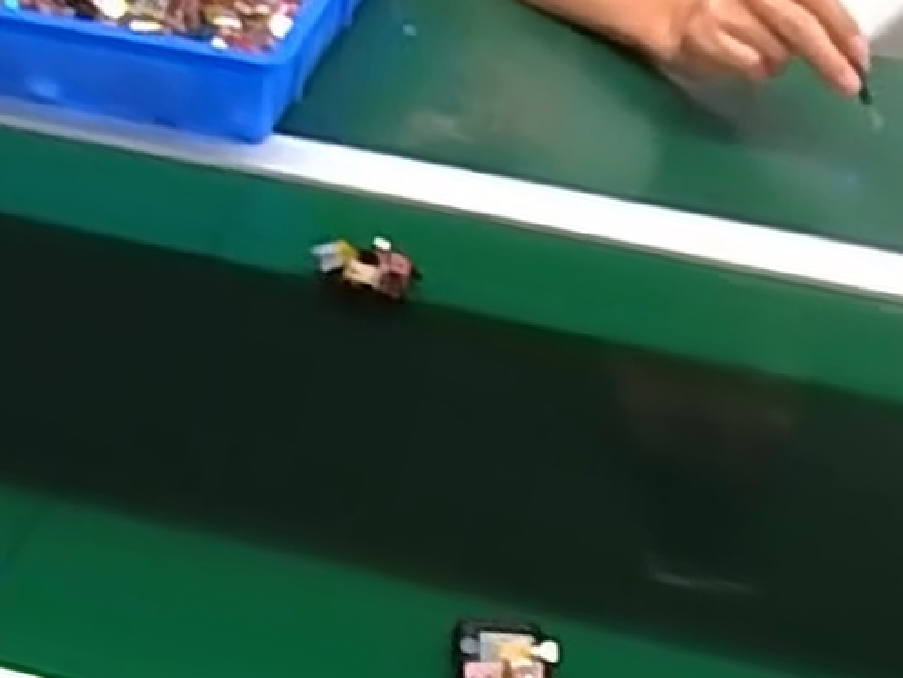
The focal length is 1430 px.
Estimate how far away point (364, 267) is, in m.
0.763
